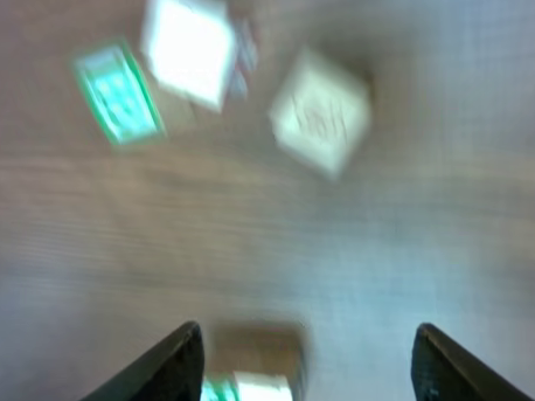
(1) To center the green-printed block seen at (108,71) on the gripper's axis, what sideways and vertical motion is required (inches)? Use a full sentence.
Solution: Aligning the claw with the green-printed block seen at (108,71) in the tool frame takes 3.3 inches left and 2.2 inches up.
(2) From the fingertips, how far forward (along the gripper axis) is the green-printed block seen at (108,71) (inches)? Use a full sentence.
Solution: To be level with the green-printed block seen at (108,71), the gripper must still advance 3.6 inches.
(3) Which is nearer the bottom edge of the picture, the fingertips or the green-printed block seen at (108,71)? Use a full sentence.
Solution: The fingertips are nearer the bottom of the picture than the green-printed block seen at (108,71).
